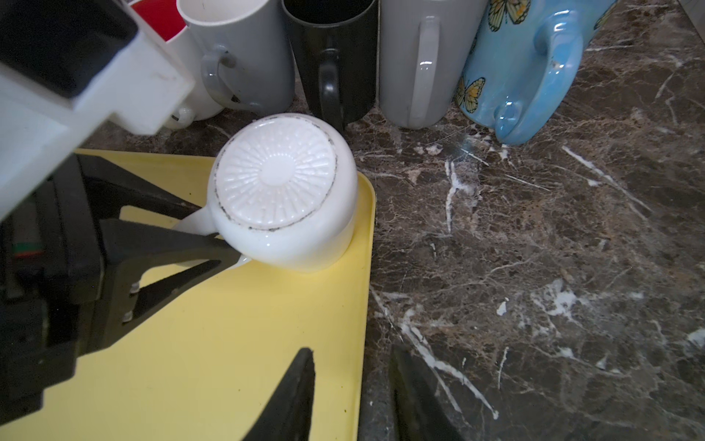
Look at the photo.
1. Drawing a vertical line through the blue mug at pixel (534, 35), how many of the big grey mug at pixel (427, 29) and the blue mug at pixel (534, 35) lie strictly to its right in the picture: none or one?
None.
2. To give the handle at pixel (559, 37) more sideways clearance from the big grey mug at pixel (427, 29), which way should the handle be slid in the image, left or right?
Right.
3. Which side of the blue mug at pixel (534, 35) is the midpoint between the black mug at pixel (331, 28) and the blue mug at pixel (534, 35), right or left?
Left.
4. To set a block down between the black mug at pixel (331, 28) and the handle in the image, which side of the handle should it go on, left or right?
Left.
